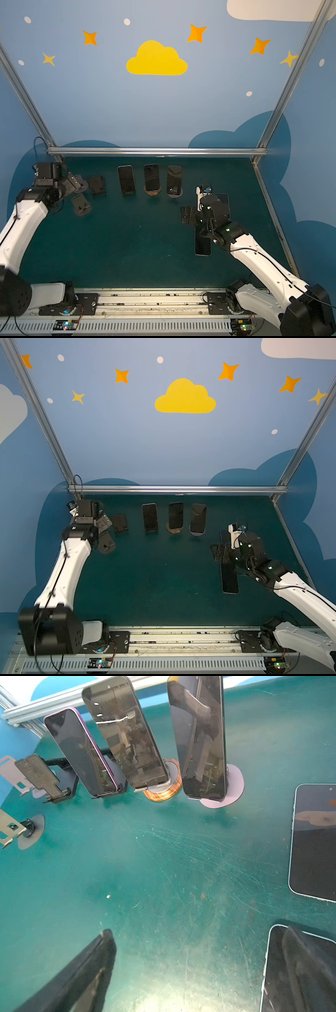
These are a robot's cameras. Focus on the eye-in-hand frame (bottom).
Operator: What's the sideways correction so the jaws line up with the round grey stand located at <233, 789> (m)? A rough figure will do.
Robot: right 0.07 m
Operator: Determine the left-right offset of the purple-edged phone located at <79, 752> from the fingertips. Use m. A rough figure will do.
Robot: left 0.21 m
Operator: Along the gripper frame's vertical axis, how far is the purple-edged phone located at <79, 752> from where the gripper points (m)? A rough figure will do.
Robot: up 0.05 m
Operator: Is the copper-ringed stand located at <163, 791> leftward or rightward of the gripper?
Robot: left
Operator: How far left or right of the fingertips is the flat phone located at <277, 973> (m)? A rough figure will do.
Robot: right 0.09 m
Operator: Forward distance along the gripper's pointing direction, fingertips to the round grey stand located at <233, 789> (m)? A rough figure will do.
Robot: about 0.25 m
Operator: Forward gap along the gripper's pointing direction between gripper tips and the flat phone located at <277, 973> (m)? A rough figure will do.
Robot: about 0.06 m
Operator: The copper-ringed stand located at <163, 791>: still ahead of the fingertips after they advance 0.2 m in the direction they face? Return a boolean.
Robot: true
